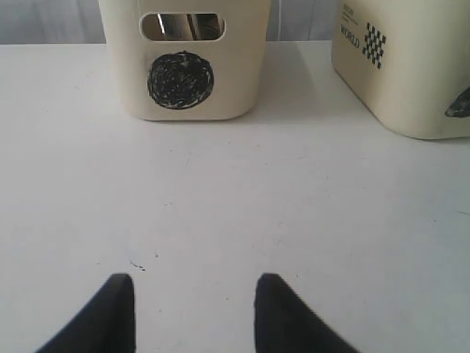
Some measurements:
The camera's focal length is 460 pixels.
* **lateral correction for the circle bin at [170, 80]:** left
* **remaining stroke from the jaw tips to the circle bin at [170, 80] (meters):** 0.37
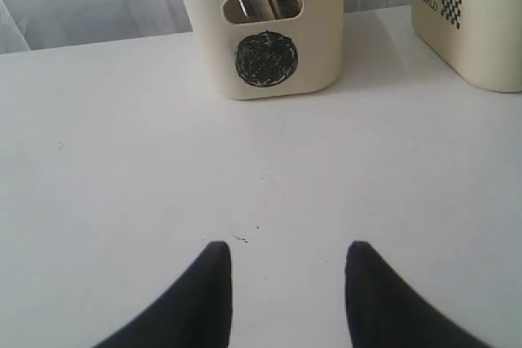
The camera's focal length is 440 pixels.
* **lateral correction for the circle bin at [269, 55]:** left
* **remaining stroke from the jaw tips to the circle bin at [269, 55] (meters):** 0.36
